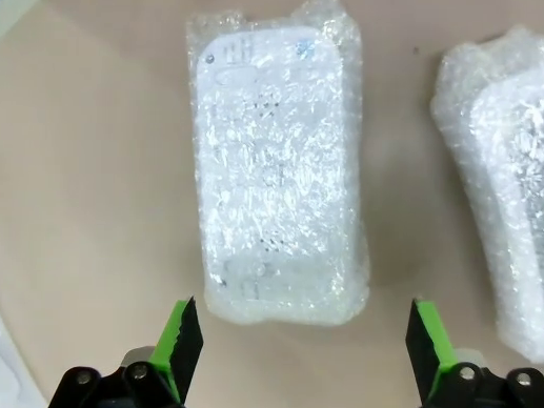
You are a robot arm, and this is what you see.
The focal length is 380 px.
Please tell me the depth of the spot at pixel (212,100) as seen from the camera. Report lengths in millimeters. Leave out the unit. 174
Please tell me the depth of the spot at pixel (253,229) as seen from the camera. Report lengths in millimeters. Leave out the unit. 181
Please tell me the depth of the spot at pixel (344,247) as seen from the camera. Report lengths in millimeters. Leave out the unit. 172
